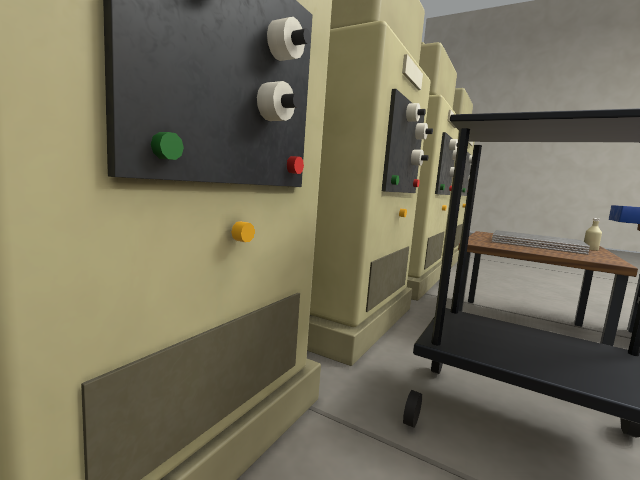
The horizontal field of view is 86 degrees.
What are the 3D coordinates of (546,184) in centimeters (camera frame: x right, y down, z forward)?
(550.6, -134.9, 837.5)

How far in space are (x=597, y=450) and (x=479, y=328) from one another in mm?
611

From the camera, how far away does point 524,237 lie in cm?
236.1

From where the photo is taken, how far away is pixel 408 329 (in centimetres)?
243.2

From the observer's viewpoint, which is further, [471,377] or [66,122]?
[471,377]

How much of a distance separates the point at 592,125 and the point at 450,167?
7.944 feet

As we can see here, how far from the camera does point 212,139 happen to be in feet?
2.723

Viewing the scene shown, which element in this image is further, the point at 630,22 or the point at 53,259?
the point at 630,22

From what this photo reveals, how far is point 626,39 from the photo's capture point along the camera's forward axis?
291.16 inches

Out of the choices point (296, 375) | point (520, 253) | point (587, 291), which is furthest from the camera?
point (587, 291)

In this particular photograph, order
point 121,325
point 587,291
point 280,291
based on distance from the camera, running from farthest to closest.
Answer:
point 587,291 → point 280,291 → point 121,325

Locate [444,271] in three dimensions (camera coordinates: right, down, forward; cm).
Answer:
(47.6, 12.0, 131.8)

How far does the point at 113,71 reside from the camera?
61.7cm

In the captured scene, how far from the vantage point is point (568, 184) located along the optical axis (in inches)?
321.18

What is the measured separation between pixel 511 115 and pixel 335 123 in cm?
92.5

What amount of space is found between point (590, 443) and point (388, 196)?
4.764ft

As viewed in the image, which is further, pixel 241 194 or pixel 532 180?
pixel 532 180

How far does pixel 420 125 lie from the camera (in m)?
2.199

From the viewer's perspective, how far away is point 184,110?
0.752m

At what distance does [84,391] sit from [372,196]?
148.2 centimetres

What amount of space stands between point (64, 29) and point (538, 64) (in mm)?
10239

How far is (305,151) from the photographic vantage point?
1228 millimetres

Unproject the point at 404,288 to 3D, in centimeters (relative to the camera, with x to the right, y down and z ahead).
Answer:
(66.2, 38.0, 269.8)
